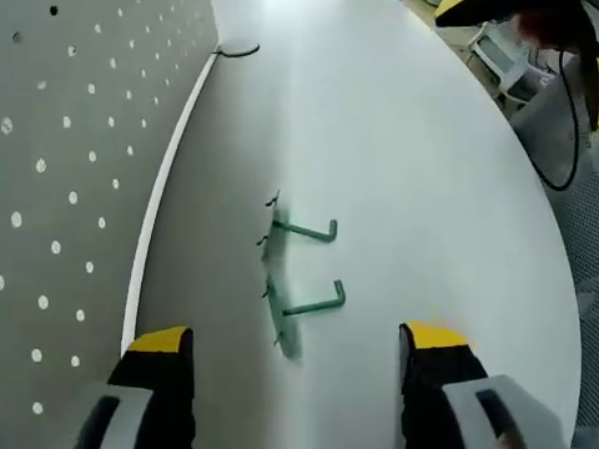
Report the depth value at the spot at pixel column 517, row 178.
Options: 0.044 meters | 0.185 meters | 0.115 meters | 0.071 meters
0.185 meters
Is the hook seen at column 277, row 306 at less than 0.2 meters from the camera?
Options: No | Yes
Yes
